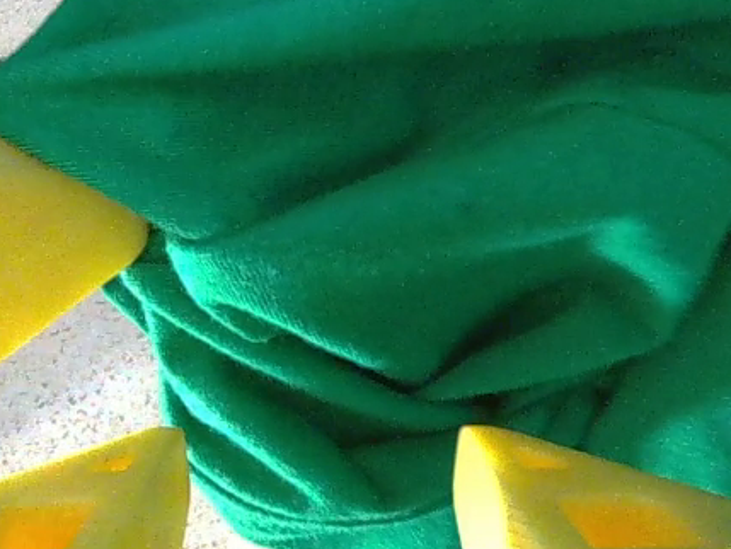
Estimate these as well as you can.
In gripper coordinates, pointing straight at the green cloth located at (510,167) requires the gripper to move up.
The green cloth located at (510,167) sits 5.1cm from the gripper's fingertips.
